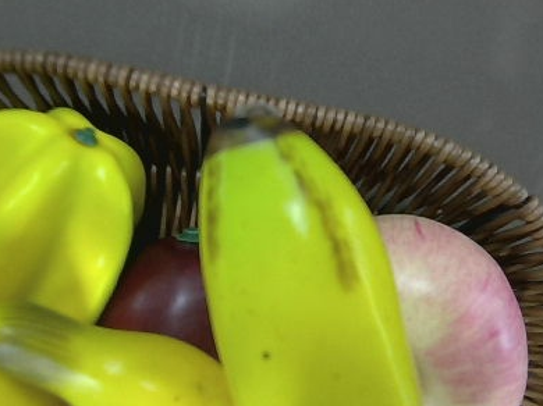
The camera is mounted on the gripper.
estimated depth of pixel (462, 100) (centimeters): 23.7
pixel (348, 141) distance from viewpoint (centimeters): 20.5
nearer item, pixel (508, 56) vs pixel (248, 376): pixel (248, 376)
pixel (107, 18) z-depth (centimeters): 24.1
pixel (439, 41)/pixel (343, 313) closer to camera: pixel (343, 313)
pixel (107, 18) distance from pixel (248, 376) (centimeters): 16.8
pixel (439, 41) / pixel (508, 56) distance (centimeters): 2.6
